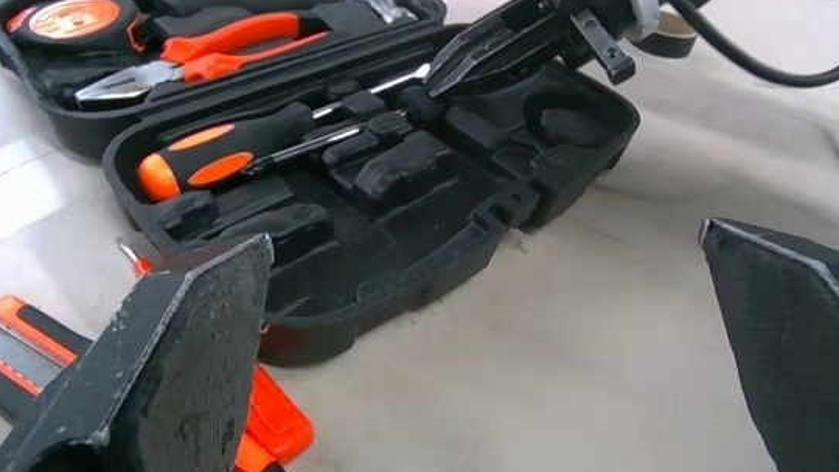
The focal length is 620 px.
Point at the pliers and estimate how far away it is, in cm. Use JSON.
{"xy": [207, 56], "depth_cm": 27.8}
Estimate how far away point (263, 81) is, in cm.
27.0
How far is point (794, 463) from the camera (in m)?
0.075
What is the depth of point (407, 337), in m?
0.204
